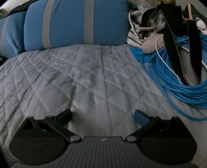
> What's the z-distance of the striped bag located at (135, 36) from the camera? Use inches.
around 14.6 in
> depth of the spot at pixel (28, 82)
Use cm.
around 20.2 cm
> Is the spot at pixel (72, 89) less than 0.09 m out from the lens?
nope
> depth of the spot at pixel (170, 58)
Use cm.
around 23.7 cm
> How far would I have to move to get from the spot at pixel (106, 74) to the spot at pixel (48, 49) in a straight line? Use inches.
around 14.1 in
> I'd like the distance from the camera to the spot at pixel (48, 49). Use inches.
around 15.7 in
